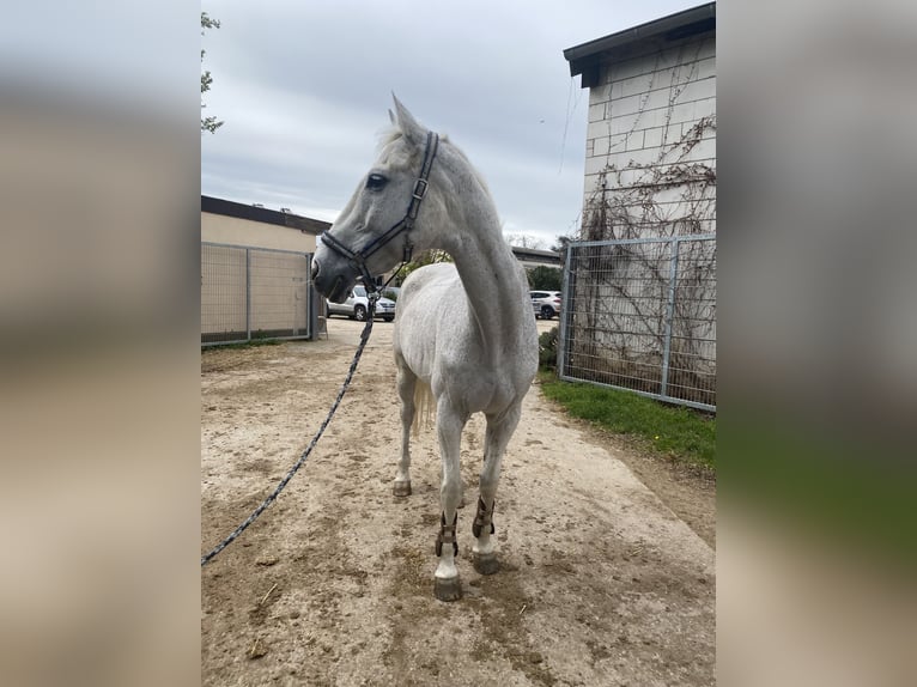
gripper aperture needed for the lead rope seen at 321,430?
About 0.02 m
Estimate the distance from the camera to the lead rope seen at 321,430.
About 2.18 m
